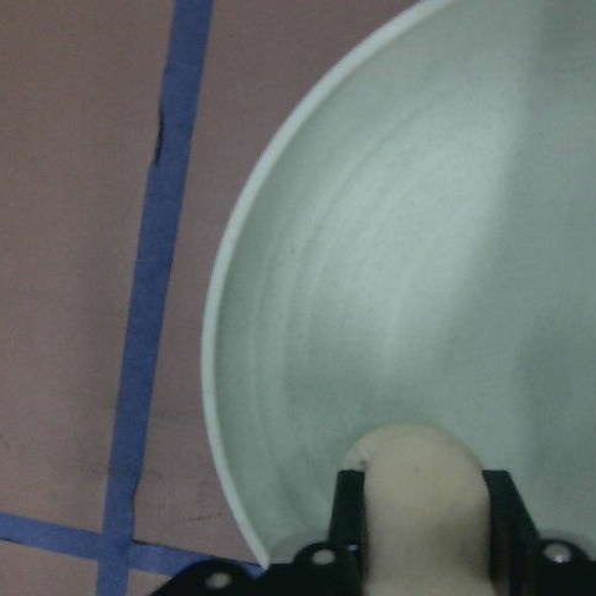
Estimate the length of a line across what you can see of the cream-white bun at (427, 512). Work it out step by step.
Real size ~ 2.9 cm
Edges: (366, 522), (488, 504)
Apparent size = sqrt((488 - 366)**2 + (522 - 504)**2) = 123 px
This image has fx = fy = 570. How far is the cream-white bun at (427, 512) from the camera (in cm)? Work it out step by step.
Depth = focal length * real size / apparent size = 570 * 2.9 / 123 = 13.4 cm
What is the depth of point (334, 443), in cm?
16.4
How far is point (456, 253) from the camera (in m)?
0.155
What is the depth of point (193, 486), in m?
0.177
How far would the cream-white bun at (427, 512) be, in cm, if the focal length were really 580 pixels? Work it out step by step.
Depth = focal length * real size / apparent size = 580 * 2.9 / 123 = 13.7 cm
